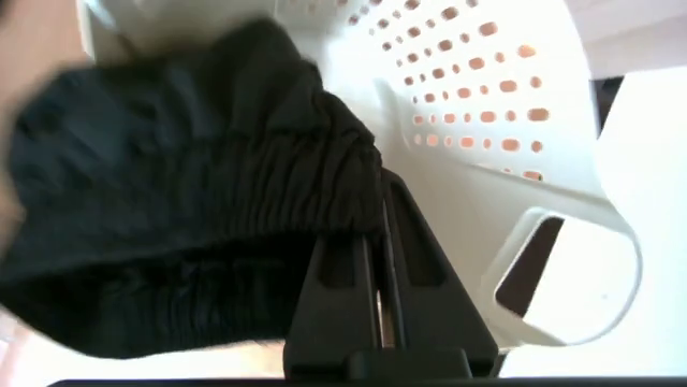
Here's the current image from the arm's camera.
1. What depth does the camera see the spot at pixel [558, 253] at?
72 centimeters
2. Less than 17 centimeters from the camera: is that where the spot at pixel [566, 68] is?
No
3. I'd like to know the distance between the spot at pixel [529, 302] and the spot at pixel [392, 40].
60 centimeters
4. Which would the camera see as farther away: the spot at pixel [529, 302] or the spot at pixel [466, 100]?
The spot at pixel [529, 302]
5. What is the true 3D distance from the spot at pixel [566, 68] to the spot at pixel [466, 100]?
14 centimeters
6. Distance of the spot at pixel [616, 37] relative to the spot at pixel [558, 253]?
42 centimeters
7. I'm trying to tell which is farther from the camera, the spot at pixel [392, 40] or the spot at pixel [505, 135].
The spot at pixel [392, 40]
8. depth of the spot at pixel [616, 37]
64 centimeters
